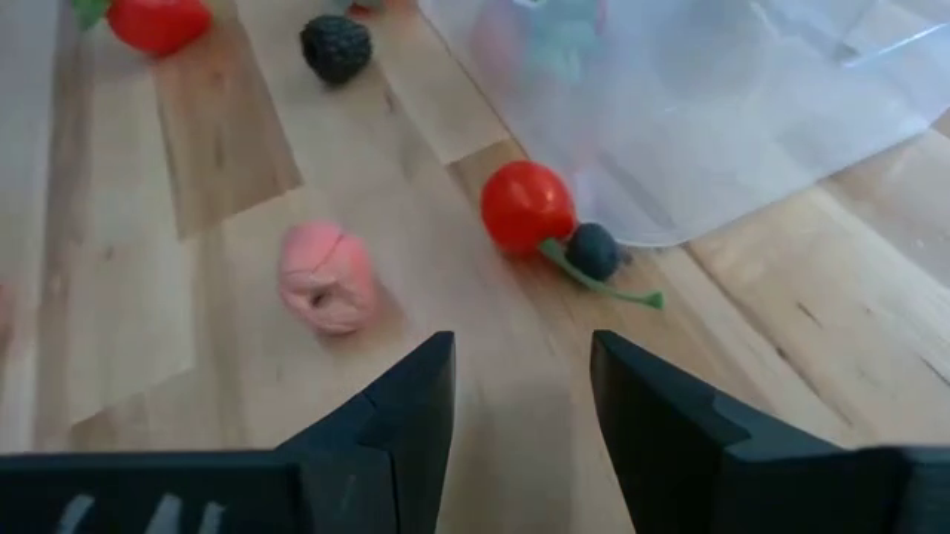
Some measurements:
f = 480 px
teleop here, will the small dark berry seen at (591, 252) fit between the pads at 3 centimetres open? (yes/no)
Yes

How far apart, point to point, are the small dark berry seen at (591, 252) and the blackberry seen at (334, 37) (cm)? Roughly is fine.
The segment joining the small dark berry seen at (591, 252) and the blackberry seen at (334, 37) has a length of 13 centimetres.

